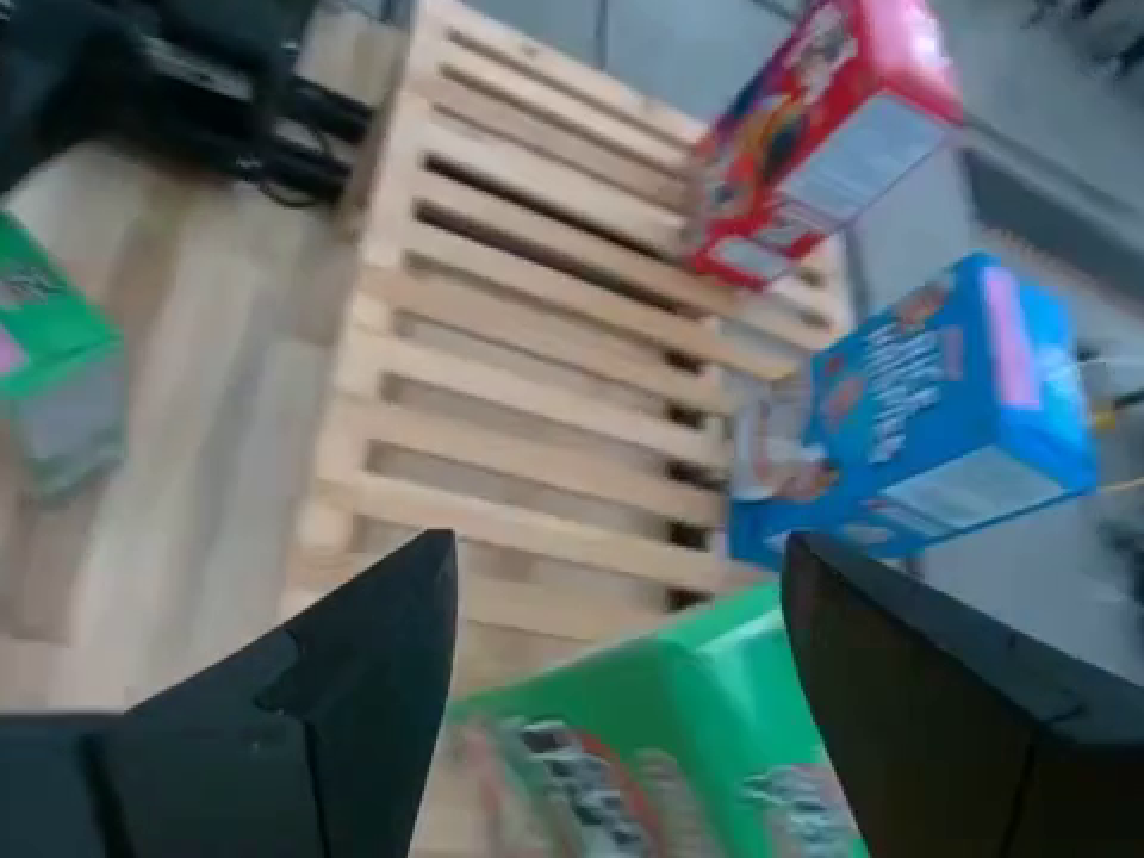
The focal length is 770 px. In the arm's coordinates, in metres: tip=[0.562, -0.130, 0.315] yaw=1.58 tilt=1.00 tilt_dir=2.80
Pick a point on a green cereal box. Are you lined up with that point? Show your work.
Green cereal box: pixel (22, 346)
Spot straight below the gripper: (248, 796)
Offset right in the image ≈ -0.122 m
Offset up in the image ≈ 0.121 m
Image right, in the arm's axes = (cos(yaw), sin(yaw)) = (cos(1.58), sin(1.58)) = (-0.009, 1.000)
Image up, in the arm's axes = (-sin(yaw), cos(yaw)) = (-1.000, -0.009)
Move = offset right * image right + offset up * image up = -0.122 * (-0.009, 1.000) + 0.121 * (-1.000, -0.009) = (-0.120, -0.123) m
Goal = tip + move = (0.562, -0.130) + (-0.120, -0.123) = (0.442, -0.253) m
Distance to move = sqrt((-0.120)^2 + (-0.123)^2) = 0.172 m
Lined up (within 0.02 m)? 0.172 >= 0.02, so no
